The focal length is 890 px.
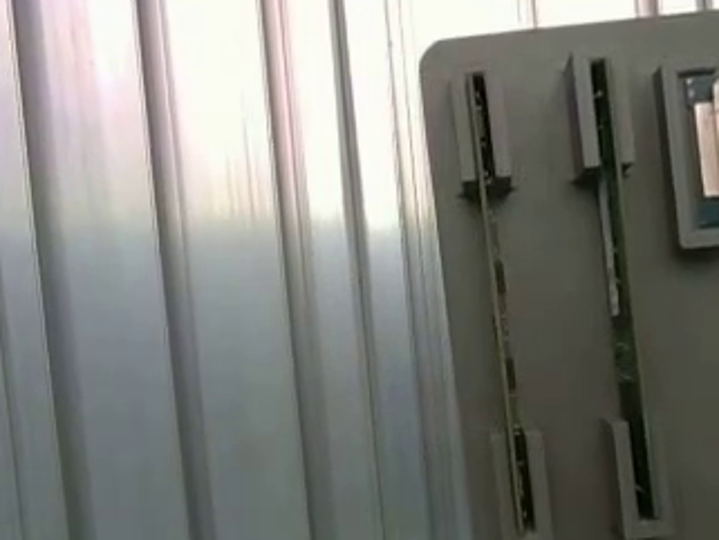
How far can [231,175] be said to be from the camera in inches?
11.81

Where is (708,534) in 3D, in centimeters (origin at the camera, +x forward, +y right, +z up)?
(26.2, 11.1, -8.4)

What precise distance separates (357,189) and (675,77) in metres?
0.11

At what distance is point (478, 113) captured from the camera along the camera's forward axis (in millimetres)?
263

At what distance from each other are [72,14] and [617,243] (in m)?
0.19

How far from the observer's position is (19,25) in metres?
0.31

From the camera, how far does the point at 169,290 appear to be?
300mm

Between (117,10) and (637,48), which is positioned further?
(117,10)

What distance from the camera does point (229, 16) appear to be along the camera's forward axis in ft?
1.00

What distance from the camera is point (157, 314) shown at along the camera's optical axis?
0.30 m

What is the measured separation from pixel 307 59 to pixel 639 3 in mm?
109

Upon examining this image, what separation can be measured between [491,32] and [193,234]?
0.378 ft

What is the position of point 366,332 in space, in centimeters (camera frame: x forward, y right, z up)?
(29.0, 0.3, -2.1)

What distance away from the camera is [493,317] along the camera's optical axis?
0.888 feet

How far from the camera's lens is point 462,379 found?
10.92 inches

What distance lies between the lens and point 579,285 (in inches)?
10.78

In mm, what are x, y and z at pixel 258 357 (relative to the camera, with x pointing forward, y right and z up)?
(294, -32, -29)

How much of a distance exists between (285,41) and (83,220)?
0.287 feet

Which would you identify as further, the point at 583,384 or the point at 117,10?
the point at 117,10
